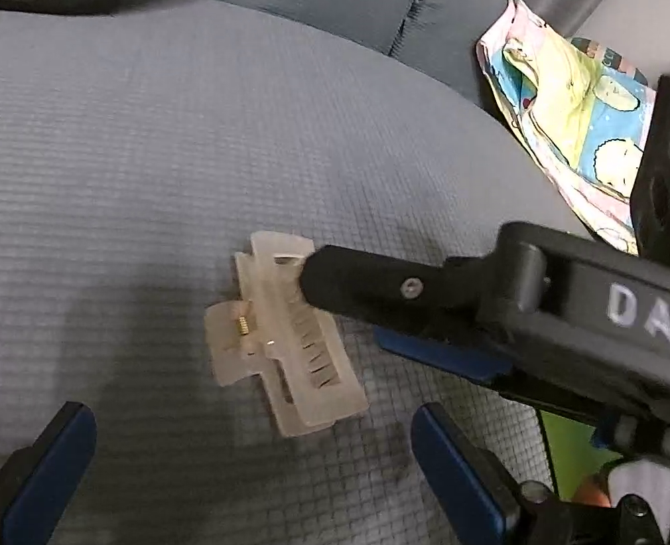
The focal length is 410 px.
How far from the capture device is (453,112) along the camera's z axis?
522 millimetres

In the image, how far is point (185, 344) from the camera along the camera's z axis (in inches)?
5.94

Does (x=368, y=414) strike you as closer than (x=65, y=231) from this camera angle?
No

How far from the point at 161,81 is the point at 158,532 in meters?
0.261

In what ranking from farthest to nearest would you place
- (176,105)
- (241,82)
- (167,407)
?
(241,82) → (176,105) → (167,407)

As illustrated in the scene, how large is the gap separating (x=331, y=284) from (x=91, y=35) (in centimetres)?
28.5

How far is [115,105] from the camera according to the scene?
0.203 metres

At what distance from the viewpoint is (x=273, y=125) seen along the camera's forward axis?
0.881 ft

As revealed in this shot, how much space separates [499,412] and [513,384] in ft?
0.336

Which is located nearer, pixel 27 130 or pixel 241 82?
pixel 27 130

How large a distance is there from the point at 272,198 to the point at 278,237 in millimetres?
53

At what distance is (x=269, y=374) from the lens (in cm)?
15.7

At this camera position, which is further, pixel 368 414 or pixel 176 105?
pixel 176 105

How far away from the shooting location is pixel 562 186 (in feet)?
2.194

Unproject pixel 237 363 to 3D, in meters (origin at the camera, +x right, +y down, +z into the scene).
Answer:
(-0.038, 0.036, 0.156)

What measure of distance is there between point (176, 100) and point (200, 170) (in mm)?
68

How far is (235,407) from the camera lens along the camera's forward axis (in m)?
0.148

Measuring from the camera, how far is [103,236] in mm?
155

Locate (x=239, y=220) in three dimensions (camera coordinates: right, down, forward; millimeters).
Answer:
(-48, -27, 202)

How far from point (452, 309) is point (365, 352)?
117 mm

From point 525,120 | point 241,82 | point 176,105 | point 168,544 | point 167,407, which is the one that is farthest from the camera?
point 525,120

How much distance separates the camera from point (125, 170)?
181mm

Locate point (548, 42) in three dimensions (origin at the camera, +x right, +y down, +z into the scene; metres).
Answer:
(0.442, -0.448, 0.631)
